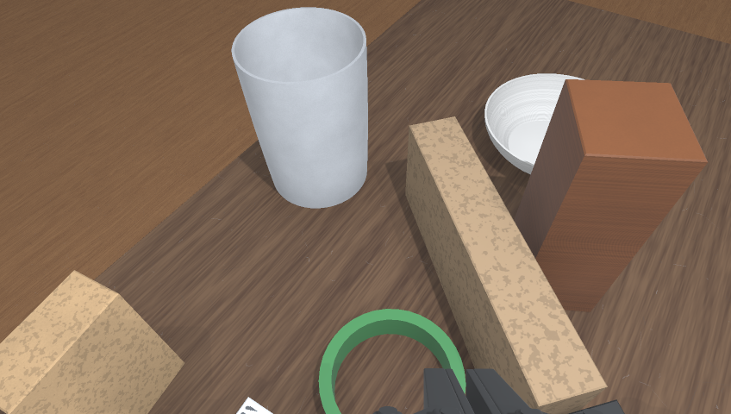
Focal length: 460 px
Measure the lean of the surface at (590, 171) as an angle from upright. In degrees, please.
0
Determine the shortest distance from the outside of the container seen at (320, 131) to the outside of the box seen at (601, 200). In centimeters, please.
13
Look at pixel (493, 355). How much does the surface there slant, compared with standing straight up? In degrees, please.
0
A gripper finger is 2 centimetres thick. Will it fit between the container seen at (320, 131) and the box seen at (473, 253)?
Yes
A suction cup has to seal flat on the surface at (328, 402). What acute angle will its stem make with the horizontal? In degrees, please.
90
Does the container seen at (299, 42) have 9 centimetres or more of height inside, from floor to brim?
Yes
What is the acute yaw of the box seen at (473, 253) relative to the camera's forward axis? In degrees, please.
12
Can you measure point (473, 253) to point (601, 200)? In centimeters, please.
7
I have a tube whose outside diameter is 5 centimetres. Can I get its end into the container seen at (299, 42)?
Yes
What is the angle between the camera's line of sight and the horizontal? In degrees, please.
52
